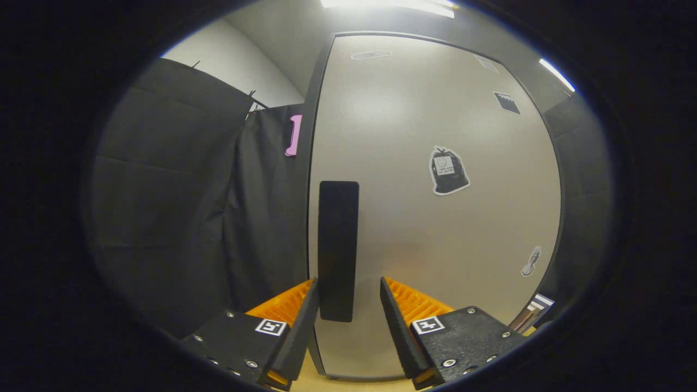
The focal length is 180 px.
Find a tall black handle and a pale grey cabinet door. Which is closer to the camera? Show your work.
Tall black handle: pixel (338, 247), depth ~ 13.0 cm
Pale grey cabinet door: pixel (435, 218), depth ~ 15.0 cm
Depths: 13.0 < 15.0
Closer to the camera: tall black handle
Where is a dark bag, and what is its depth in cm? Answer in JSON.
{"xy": [448, 170], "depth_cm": 15.1}
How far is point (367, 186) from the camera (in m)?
0.158
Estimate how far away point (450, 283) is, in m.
0.144
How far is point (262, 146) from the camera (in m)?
1.019
